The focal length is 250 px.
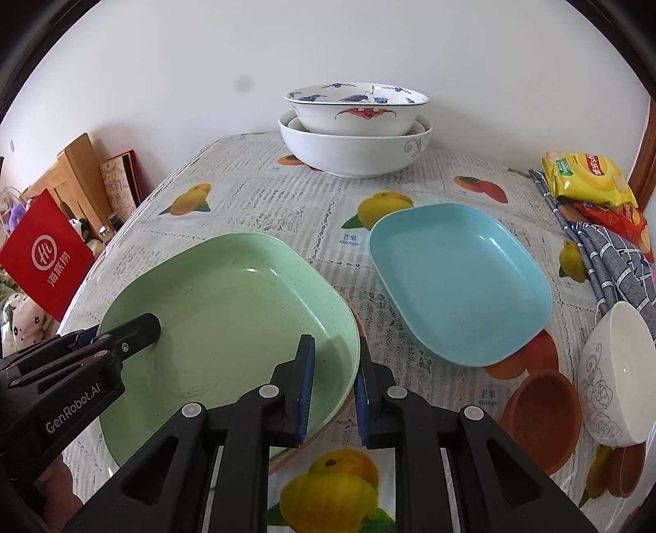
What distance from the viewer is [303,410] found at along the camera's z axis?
0.07 m

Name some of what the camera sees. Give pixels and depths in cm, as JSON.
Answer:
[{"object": "green plate", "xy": [230, 320], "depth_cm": 15.0}, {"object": "blue plate", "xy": [459, 283], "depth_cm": 18.8}]

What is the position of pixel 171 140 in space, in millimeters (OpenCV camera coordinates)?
(-377, -326, 436)

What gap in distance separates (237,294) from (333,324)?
0.07 metres

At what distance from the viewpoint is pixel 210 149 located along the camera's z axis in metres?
0.38

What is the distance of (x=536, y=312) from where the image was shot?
0.15 meters

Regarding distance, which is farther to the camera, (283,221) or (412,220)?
(283,221)

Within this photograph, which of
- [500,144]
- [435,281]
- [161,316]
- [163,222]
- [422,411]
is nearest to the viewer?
[422,411]

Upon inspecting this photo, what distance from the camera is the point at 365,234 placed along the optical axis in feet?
0.74

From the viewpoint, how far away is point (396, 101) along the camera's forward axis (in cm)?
29.2

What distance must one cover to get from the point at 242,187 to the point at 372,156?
16.2 centimetres

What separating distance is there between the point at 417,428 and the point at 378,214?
0.21 m

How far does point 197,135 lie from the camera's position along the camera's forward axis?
42.5 cm

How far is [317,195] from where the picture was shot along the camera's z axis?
0.869 feet

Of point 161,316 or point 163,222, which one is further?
point 163,222

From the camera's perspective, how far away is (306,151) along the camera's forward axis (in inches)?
9.80

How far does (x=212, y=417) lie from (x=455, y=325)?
162 millimetres

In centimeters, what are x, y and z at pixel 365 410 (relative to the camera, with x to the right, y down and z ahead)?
(1.0, 4.1, 7.2)
